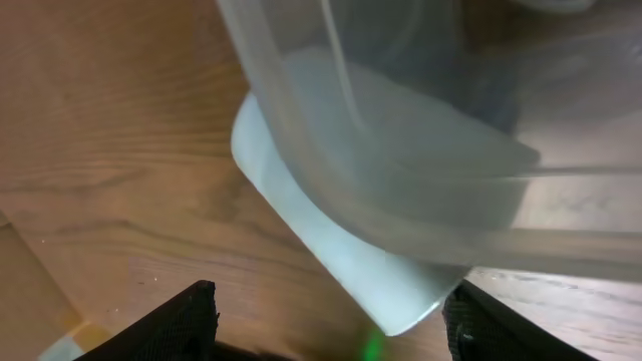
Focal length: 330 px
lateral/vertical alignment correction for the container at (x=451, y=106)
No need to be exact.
Right 5 cm, up 4 cm
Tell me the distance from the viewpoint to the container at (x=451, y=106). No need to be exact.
About 13 cm
